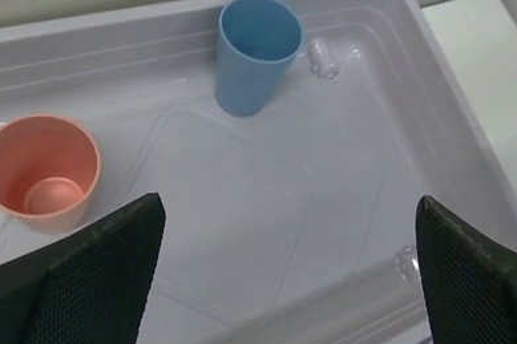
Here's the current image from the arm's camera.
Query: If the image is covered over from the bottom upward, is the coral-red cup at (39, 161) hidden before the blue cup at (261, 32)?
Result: yes
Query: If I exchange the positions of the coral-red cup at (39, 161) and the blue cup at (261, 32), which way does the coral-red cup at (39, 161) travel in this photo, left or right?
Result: right
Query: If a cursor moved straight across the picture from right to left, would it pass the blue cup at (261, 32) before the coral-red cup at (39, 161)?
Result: yes
